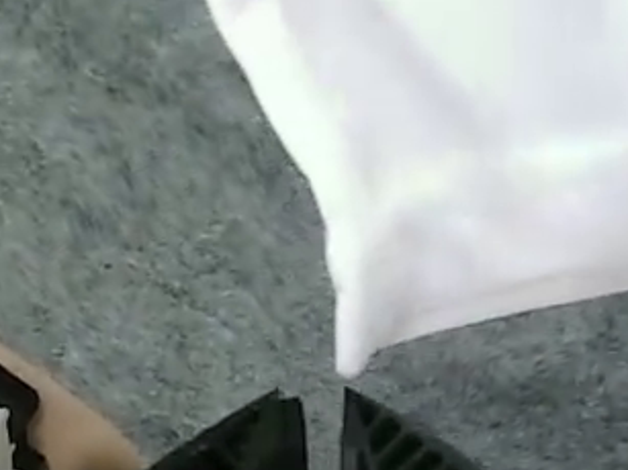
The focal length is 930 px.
Q: Quick one: depth of the white shirt seen at 581,41? Roughly is fine. Don't use digits.
A: one hundred thirty-three millimetres
Q: dist the spot at pixel 539,160 to the white shirt seen at 581,41? Roughly is fine. Don't use digits.
A: twenty-one millimetres
Q: Is the spot at pixel 236,370 less than 410 millimetres away from where the picture was taken? Reply YES or NO.
A: YES
Q: Estimate depth: the spot at pixel 66,379. Roughly is fine. Don't use digits.
A: two hundred twenty-four millimetres
Q: What distance separates the spot at pixel 152,48 from the camera? Roughly is fine. Don't use digits.
A: one hundred sixty millimetres
